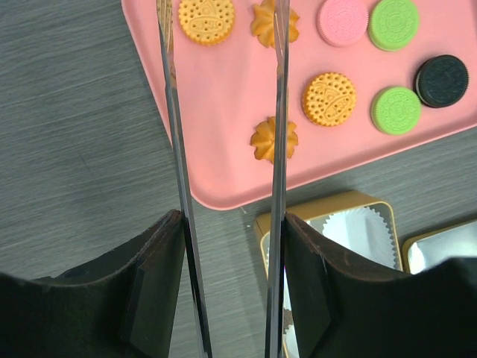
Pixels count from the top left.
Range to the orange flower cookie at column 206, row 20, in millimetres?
244 millimetres
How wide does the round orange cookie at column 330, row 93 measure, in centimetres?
4.8 centimetres
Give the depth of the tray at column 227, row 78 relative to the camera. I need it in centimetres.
26.1 centimetres
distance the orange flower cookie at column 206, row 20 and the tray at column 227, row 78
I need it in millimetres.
50 millimetres
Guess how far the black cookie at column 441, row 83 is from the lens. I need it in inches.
10.3 inches
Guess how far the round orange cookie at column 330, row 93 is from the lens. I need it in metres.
0.259 metres
